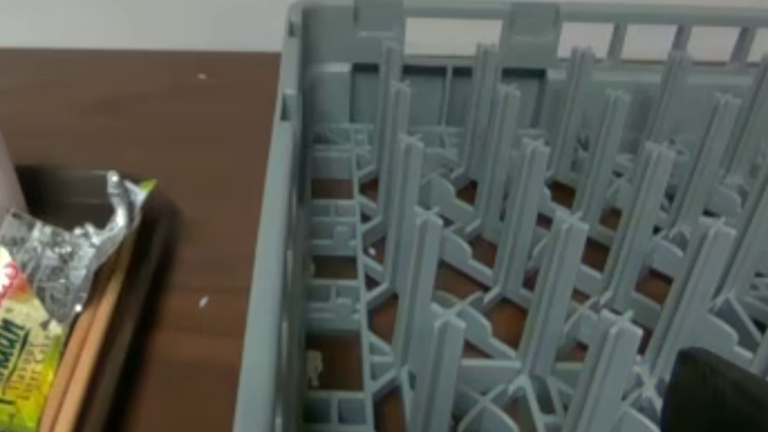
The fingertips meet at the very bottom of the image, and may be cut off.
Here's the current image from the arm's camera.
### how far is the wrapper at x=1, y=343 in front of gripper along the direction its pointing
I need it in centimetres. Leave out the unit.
17

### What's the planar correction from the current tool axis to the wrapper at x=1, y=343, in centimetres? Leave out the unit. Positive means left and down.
12, 13

